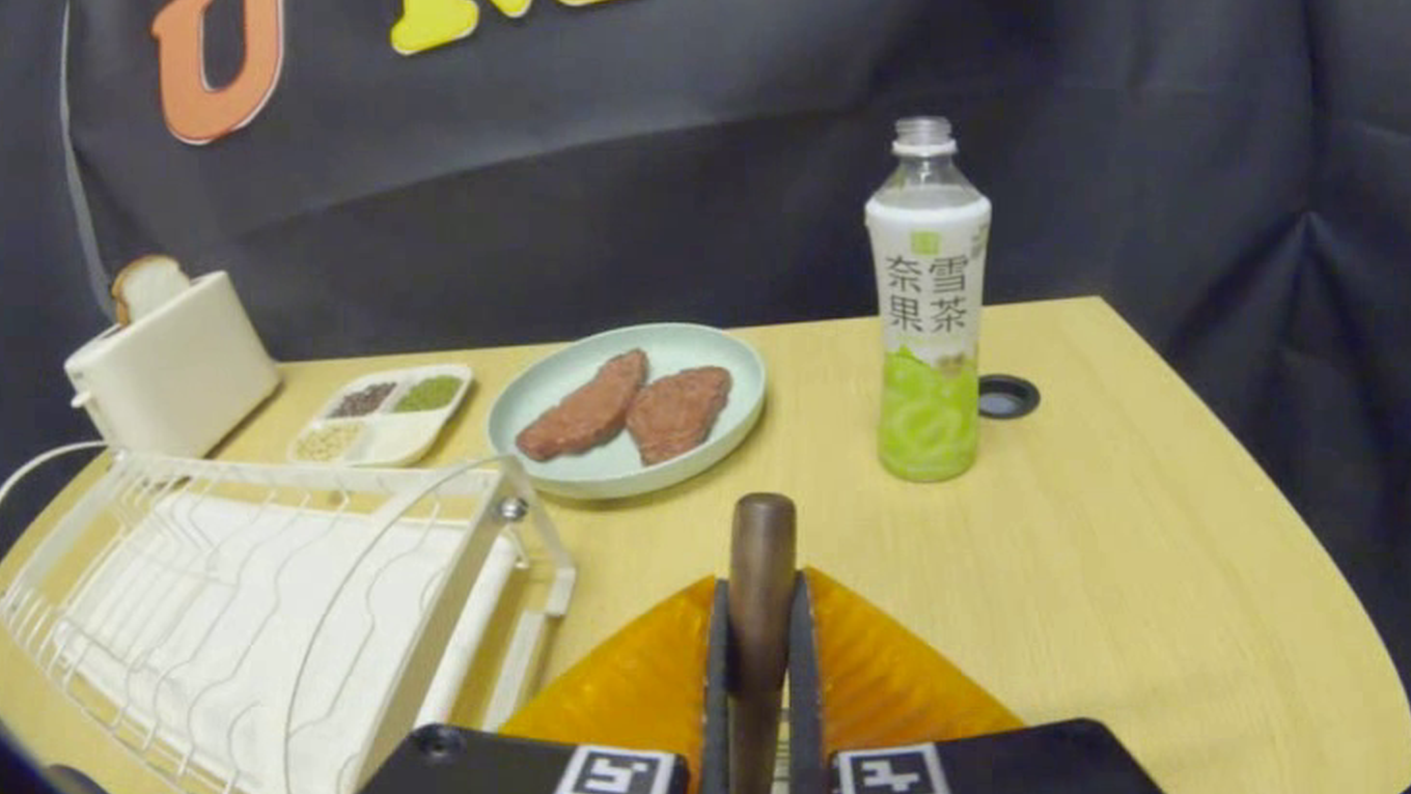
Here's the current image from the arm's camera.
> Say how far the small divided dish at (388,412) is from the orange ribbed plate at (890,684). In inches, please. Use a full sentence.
Between the small divided dish at (388,412) and the orange ribbed plate at (890,684), the distance is 19.6 in.
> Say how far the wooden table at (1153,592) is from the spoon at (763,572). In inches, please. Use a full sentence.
Between the wooden table at (1153,592) and the spoon at (763,572), the distance is 9.0 in.
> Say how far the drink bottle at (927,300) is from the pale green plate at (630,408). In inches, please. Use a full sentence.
Between the drink bottle at (927,300) and the pale green plate at (630,408), the distance is 8.9 in.
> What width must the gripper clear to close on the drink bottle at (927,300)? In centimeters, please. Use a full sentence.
A grasp on the drink bottle at (927,300) requires a jaw opening of about 4.8 cm.
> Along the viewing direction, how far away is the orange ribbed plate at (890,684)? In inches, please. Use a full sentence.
Seen from the camera, the orange ribbed plate at (890,684) lies at a depth of 3.7 in.
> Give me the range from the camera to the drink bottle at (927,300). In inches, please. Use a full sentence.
The depth of the drink bottle at (927,300) is 10.6 in.
